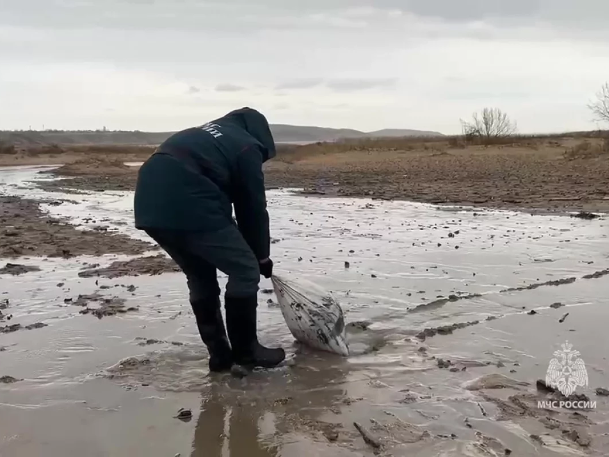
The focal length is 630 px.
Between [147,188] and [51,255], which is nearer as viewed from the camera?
[147,188]

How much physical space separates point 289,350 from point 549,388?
174 centimetres

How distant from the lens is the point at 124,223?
37.8ft

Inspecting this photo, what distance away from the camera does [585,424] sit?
3.14 m

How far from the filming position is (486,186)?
54.0 ft

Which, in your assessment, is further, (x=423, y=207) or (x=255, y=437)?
(x=423, y=207)

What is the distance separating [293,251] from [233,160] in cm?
480

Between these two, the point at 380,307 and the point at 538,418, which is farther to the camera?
the point at 380,307

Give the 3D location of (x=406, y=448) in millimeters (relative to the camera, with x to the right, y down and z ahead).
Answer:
(479, 1029, 2949)

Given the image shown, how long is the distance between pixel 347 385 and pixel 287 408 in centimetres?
47

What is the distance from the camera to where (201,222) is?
3603 millimetres

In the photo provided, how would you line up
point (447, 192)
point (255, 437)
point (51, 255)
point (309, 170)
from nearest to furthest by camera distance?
point (255, 437)
point (51, 255)
point (447, 192)
point (309, 170)

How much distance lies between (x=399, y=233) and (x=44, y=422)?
22.6ft

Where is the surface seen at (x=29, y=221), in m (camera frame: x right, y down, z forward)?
(-5.15, -0.12, 11.71)

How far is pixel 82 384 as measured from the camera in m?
3.86

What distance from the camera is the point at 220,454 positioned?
2990 millimetres

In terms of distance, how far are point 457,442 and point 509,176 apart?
17254mm

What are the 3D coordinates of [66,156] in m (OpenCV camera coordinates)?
(-21.61, -6.56, 56.75)

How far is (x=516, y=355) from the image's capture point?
13.6 ft

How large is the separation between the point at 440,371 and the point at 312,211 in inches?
378

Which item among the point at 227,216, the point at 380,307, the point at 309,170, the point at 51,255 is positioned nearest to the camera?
the point at 227,216

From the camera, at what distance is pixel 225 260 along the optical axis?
12.2ft

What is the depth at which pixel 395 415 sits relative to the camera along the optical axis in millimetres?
3304
